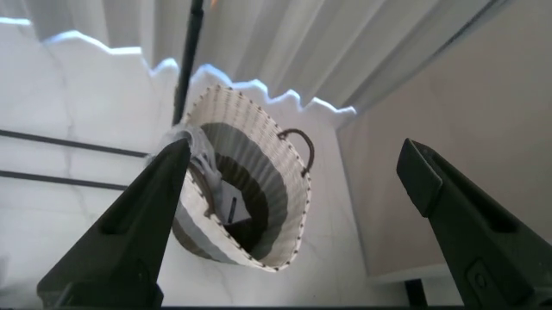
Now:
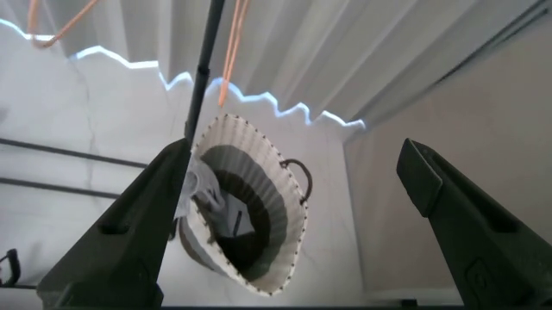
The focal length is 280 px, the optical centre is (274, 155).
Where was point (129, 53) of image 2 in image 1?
[110, 38]
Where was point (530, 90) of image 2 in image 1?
[525, 53]
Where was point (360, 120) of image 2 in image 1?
[351, 107]
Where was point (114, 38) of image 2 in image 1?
[92, 22]
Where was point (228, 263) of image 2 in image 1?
[228, 236]
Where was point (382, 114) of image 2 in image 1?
[373, 99]
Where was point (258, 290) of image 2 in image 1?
[263, 265]
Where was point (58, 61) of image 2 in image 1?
[31, 46]
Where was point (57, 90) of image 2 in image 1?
[30, 76]
